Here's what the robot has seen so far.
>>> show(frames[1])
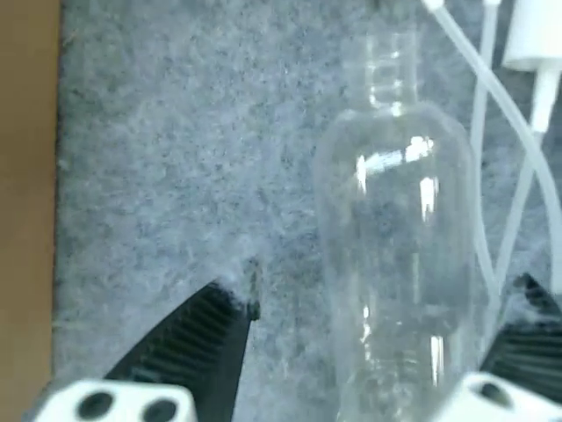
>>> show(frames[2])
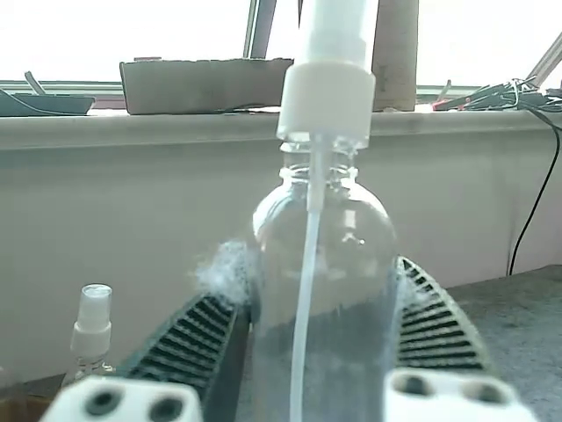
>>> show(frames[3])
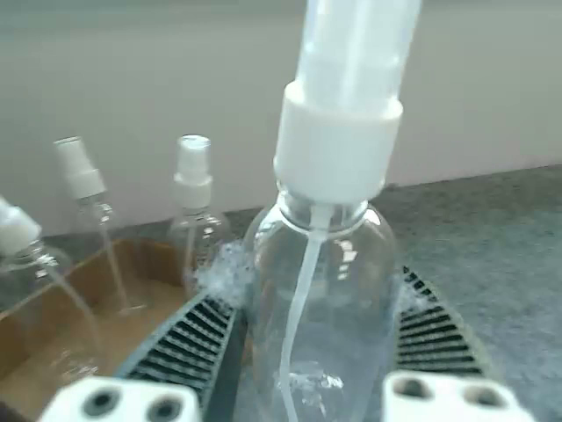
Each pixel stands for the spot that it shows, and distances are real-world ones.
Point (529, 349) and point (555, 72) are 0.37 metres apart.
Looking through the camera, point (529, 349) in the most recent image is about 0.26 metres away.
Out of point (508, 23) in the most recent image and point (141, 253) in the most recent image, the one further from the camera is point (508, 23) in the most recent image.
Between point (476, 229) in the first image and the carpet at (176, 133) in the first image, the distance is 0.10 metres.
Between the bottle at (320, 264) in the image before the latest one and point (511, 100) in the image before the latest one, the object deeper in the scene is point (511, 100) in the image before the latest one.
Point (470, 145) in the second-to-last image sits 0.61 metres from the camera.
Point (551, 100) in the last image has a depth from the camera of 0.49 metres.
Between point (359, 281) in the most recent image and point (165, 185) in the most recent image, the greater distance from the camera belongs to point (165, 185) in the most recent image.
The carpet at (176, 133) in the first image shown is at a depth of 0.13 metres.
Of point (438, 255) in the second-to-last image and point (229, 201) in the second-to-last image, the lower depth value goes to point (229, 201) in the second-to-last image.
